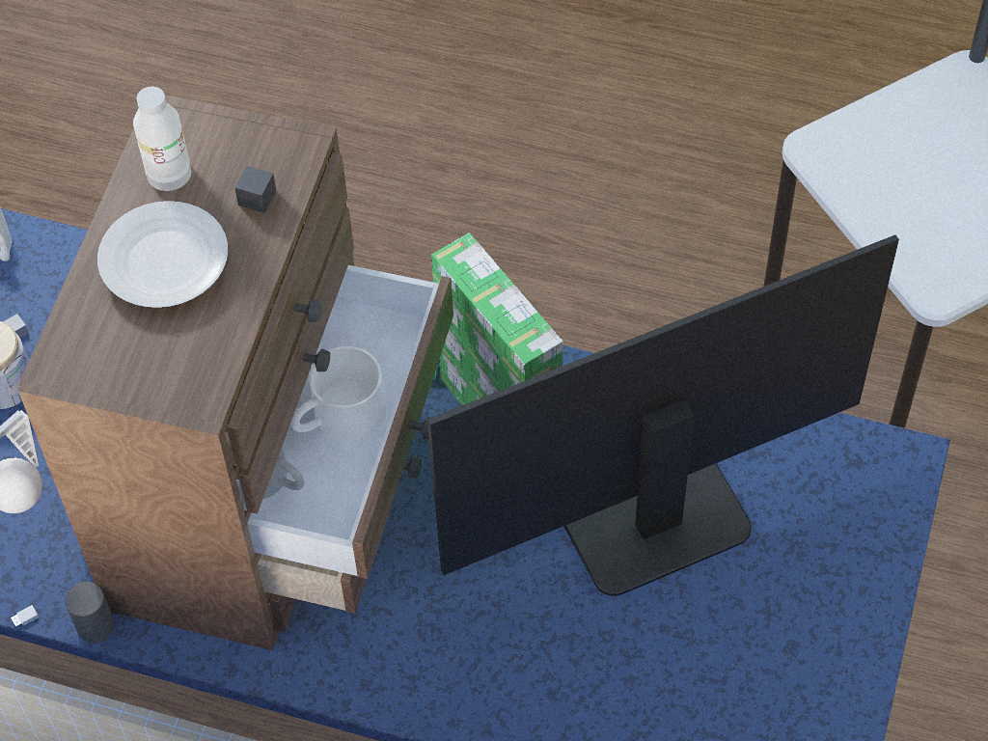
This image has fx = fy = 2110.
[INFO] the mug at pixel (x=345, y=396) depth value: 2.58 meters
[INFO] true distance the cube at pixel (x=255, y=189) to the cylinder at pixel (x=90, y=612): 0.61 meters
[INFO] measured distance the mug at pixel (x=345, y=396) to the bottle at pixel (x=161, y=141): 0.43 meters
[INFO] the cube at pixel (x=255, y=189) depth (from camera): 2.33 meters
[INFO] point (x=263, y=254) z-depth: 2.32 meters
[INFO] the cylinder at pixel (x=90, y=612) depth: 2.59 meters
[INFO] Euclidean point (x=508, y=358)–point (x=869, y=477): 0.54 meters
[INFO] camera-to-bottle at pixel (x=161, y=141) distance: 2.30 meters
